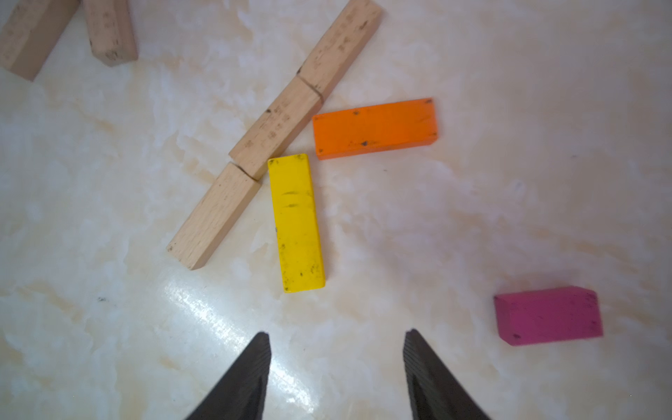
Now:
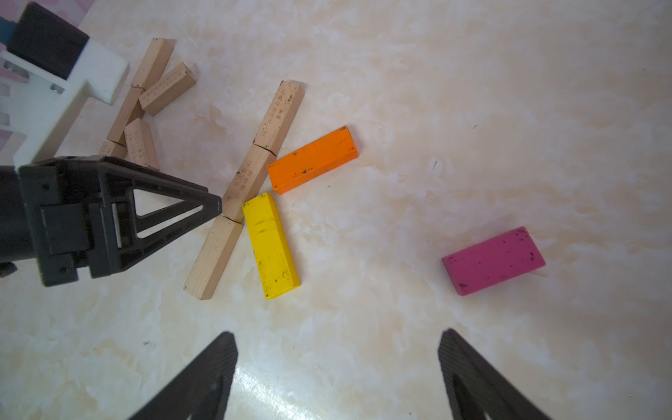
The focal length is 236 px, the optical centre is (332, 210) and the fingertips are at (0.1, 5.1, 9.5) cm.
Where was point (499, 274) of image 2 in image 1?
[555, 334]
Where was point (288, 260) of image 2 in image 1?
[320, 252]
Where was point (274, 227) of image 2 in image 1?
[310, 205]
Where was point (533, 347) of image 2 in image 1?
[554, 403]
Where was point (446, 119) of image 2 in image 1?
[544, 135]
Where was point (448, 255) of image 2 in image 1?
[502, 294]
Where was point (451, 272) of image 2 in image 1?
[503, 316]
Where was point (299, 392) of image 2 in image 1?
[301, 394]
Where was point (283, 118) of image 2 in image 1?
[348, 52]
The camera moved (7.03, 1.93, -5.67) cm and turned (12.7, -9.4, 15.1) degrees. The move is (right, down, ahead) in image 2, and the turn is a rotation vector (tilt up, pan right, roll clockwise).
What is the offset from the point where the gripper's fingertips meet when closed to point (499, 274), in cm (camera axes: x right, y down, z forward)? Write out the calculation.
In image 1: (555, 334)
Lens distortion: small
Without the rotation = (555, 334) rotated by (-12.7, 9.4, -15.1) degrees = (734, 352)
Shift in x = 734 − 499 = 235 px
Pixels from centre = 734 − 332 = 402 px
Depth = (focal length × move right − pixels from centre × move ahead) ÷ shift = (236 × 7.03 − 402 × (-5.67)) ÷ 235 = (1659.08 − (-2279.34)) ÷ 235 = 3938.42 ÷ 235 = 16.8 cm
Right of the camera ≈ 11.9 cm
Down from the camera ≈ 4.3 cm
From the fingertips = (right, down, depth) − fingertips = (11.9, 4.3, 16.8) − (0.1, 5.1, 9.5) = (11.8, -0.8, 7.3) cm
Would closing now pinch that exact spot? no
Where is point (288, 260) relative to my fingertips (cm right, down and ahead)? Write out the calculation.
In image 1: (320, 252)
Lens distortion: small
Without the rotation = (320, 252) rotated by (-12.7, 9.4, -15.1) degrees = (379, 306)
Shift in x = 379 − 288 = 91 px
Pixels from centre = 379 − 332 = 47 px
Depth = (focal length × move right − pixels from centre × move ahead) ÷ shift = (236 × 7.03 − 47 × (-5.67)) ÷ 91 = (1659.08 − (-266.49)) ÷ 91 = 1925.57 ÷ 91 = 21.2 cm
Right of the camera ≈ -3.9 cm
Down from the camera ≈ 4.2 cm
From the fingertips = (right, down, depth) − fingertips = (-3.9, 4.2, 21.2) − (0.1, 5.1, 9.5) = (-4.0, -0.9, 11.7) cm
Would closing now pinch that exact spot? no
